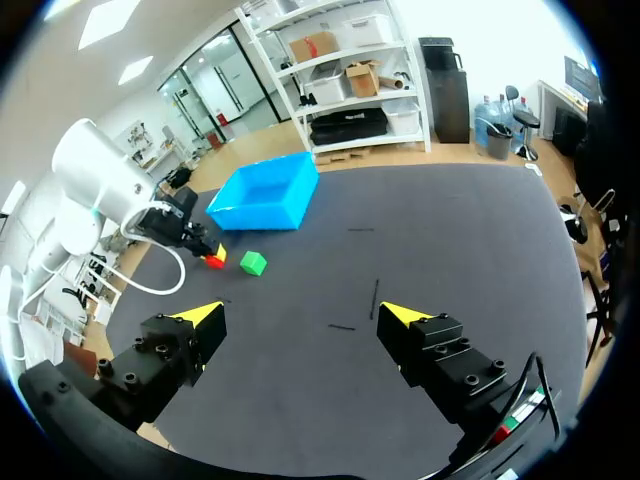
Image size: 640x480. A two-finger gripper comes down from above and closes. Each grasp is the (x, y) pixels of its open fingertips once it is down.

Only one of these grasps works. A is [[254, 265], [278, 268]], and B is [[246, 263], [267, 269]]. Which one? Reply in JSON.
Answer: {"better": "B", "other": "finger_hits_object"}

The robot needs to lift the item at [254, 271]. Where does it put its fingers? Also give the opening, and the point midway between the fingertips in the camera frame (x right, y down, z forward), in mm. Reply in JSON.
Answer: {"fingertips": [[247, 283], [262, 250]], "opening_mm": 70, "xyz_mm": [-98, 60, 373]}

